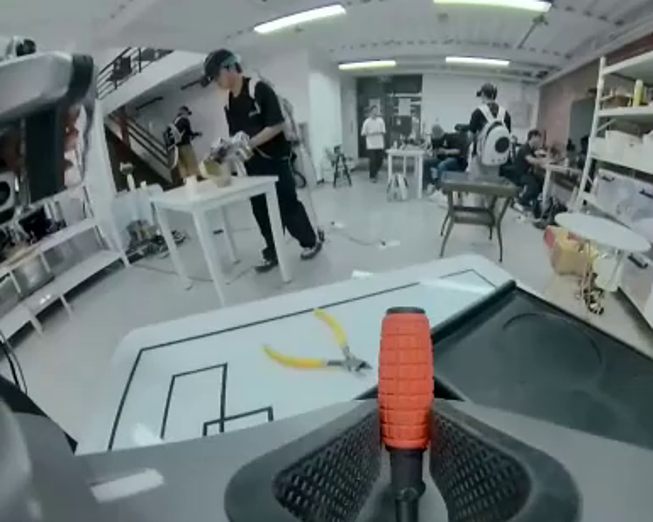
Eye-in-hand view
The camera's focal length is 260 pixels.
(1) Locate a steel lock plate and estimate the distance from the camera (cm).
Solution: I don't see the steel lock plate anywhere in the frame.
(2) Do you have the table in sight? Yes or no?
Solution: yes
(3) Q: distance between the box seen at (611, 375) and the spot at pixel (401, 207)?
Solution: Just about 359.6 centimeters.
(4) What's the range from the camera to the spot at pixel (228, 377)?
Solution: 27.3 centimeters or so.
